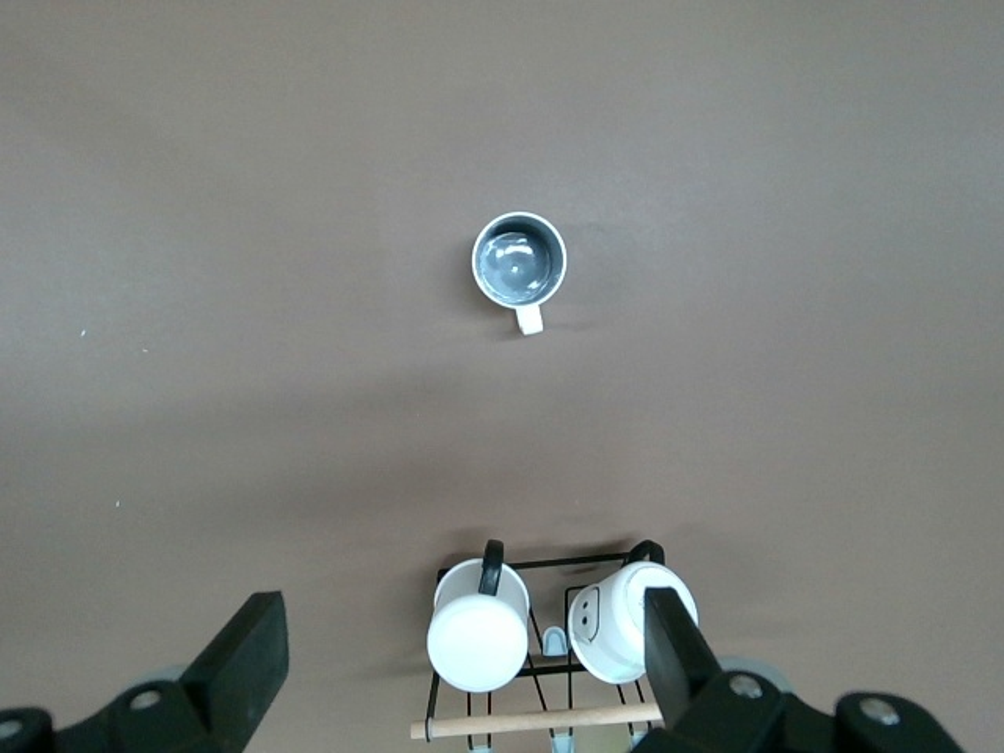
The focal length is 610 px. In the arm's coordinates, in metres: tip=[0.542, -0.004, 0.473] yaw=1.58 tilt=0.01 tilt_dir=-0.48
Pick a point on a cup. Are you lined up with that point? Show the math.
Cup: at (476, 642)
Spot straight below the gripper: (493, 379)
Error right in the picture ≈ -0.016 m
Error up in the picture ≈ -0.199 m
Picture right, in the arm's axes = (cos(yaw), sin(yaw)) = (cos(1.58), sin(1.58)) = (-0.009, 1.000)
Picture up, in the arm's axes = (-sin(yaw), cos(yaw)) = (-1.000, -0.009)
Move = error right × picture right + error up × picture up = -0.016 × (-0.009, 1.000) + (-0.199) × (-1.000, -0.009) = (0.199, -0.014) m
Target = tip + move = (0.542, -0.004) + (0.199, -0.014) = (0.741, -0.018) m
Length of the move = √(0.199² + (-0.014)²) = 0.199 m
Lined up (within 0.02 m)? 0.199 ≥ 0.02, so no
